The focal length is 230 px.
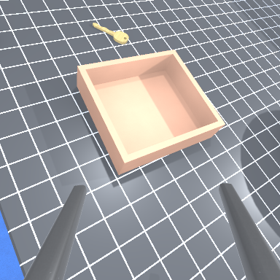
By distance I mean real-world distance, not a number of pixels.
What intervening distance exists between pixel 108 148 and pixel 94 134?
0.023 meters

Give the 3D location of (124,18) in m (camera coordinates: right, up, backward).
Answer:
(-0.021, 0.174, -0.334)

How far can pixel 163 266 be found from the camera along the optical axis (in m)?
0.196

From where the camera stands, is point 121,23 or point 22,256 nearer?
point 22,256

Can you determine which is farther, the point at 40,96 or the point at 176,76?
the point at 176,76

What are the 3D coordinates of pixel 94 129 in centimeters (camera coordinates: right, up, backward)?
(-4.7, 1.1, -23.9)

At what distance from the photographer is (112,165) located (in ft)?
0.743

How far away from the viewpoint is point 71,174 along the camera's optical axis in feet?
0.696

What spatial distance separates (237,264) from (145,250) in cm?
8.8

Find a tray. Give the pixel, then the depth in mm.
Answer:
(146, 107), 265 mm

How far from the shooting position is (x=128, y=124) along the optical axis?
248 millimetres

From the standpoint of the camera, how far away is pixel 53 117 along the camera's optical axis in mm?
234

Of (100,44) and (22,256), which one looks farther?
(100,44)

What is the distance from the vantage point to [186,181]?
9.37 inches

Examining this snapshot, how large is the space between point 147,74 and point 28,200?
19.1cm

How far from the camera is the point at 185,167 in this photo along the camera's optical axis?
245 mm

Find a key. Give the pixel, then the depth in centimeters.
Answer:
[116,35], 30.8 centimeters

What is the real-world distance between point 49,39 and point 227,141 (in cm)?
24.5

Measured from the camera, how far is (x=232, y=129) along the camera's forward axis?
0.288 meters
